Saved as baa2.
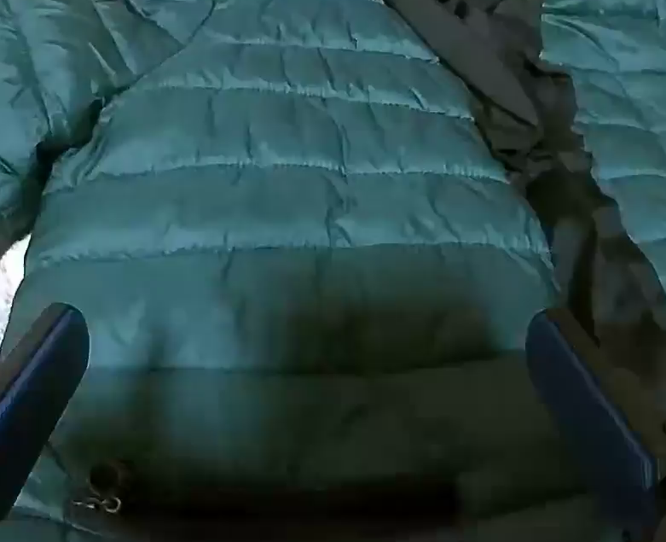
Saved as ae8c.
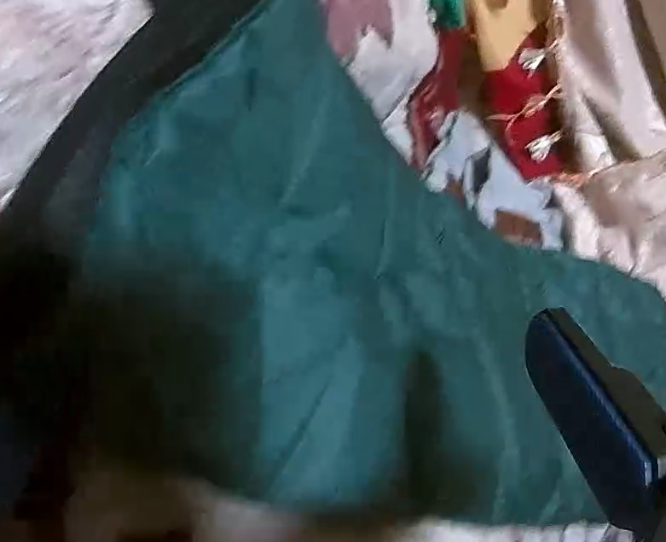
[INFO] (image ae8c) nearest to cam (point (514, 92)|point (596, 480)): point (596, 480)
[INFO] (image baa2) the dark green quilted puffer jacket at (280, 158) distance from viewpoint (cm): 22.1
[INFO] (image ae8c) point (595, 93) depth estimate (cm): 43.8
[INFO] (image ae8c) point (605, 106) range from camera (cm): 43.8
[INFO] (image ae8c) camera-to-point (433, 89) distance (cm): 32.8
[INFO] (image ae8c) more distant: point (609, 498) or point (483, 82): point (483, 82)
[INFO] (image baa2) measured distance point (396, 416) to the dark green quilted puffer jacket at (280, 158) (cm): 12.0
